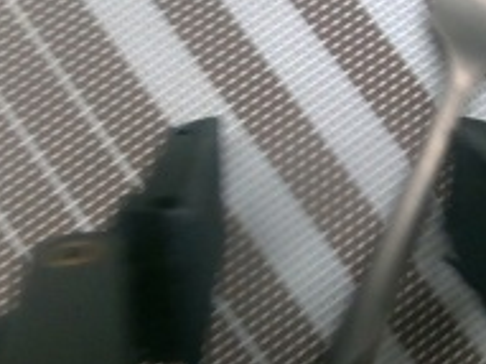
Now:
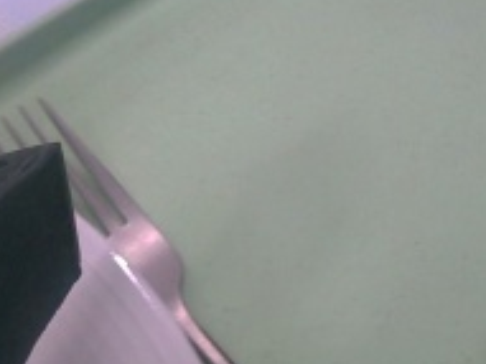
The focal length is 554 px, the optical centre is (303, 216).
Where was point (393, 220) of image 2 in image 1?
out of view
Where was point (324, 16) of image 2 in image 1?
out of view
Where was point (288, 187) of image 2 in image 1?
out of view
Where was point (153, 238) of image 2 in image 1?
out of view
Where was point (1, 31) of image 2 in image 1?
out of view
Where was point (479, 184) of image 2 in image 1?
out of view
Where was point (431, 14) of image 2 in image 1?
out of view
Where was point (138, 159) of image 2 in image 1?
out of view
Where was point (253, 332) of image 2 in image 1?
out of view
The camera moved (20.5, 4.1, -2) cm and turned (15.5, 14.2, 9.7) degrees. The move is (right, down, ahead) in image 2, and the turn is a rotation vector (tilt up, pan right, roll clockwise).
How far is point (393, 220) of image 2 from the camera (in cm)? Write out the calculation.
Same point in image 1: out of view, so can't triangulate
Estimated depth ≈ 17.1 cm
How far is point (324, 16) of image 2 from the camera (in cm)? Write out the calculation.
Same point in image 1: out of view, so can't triangulate
Estimated depth ≈ 19.2 cm
